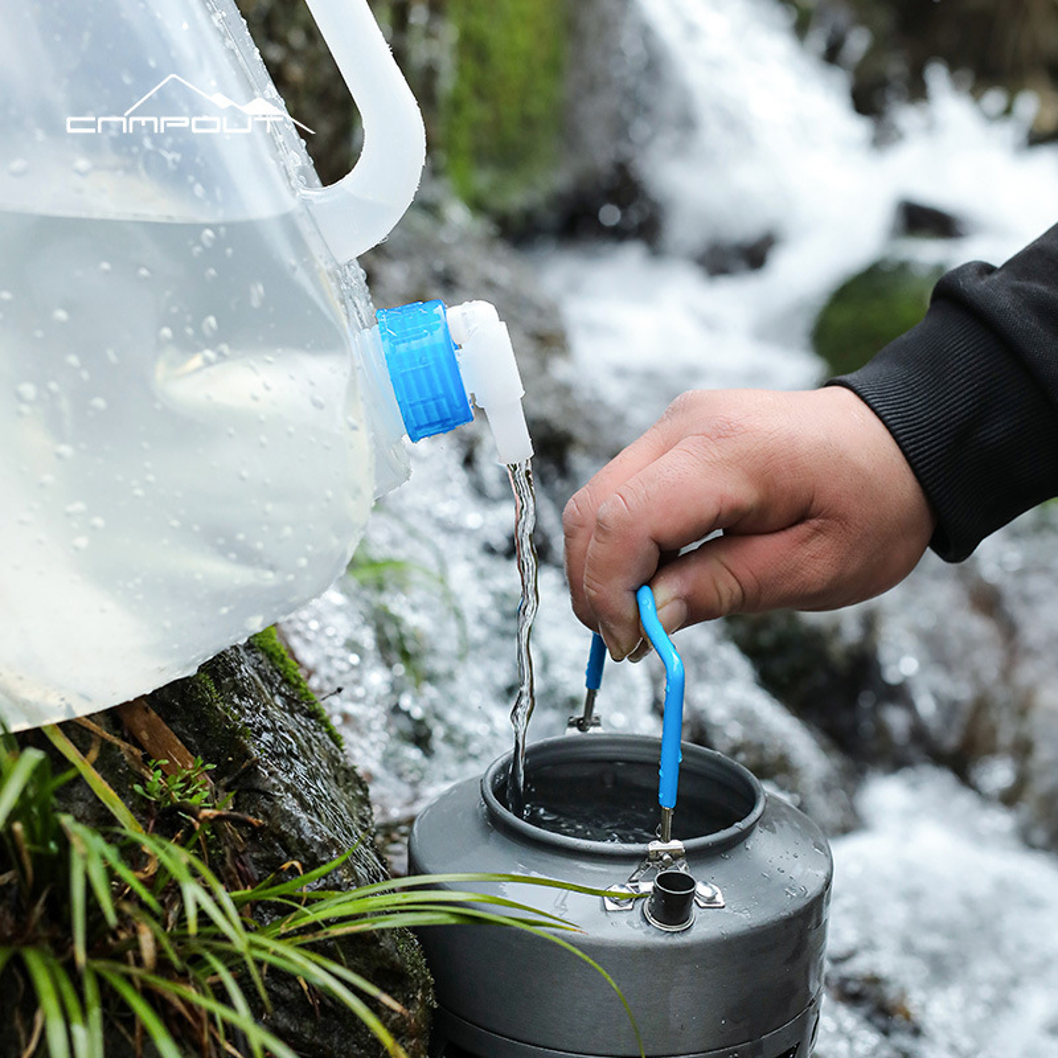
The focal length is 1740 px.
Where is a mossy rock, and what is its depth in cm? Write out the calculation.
Location: (872, 312)
Endpoints: (819, 355), (929, 267)
Apparent size = √((929 − 819)² + (355 − 267)²) = 141 px
Real size ≈ 15.1 cm
Distance = focal length × real size / apparent size = 1740 × 15.1 / 141 = 186.3 cm
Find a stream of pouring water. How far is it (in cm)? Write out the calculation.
Location: (525, 620)
Endpoints: (520, 813), (525, 462)
Apparent size = √((525 − 520)² + (813 − 462)²) = 351 px
Real size ≈ 12.2 cm
Distance = focal length × real size / apparent size = 1740 × 12.2 / 351 = 60.5 cm
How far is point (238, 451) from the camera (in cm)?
53.2
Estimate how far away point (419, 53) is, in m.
1.562
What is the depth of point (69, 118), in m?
0.515
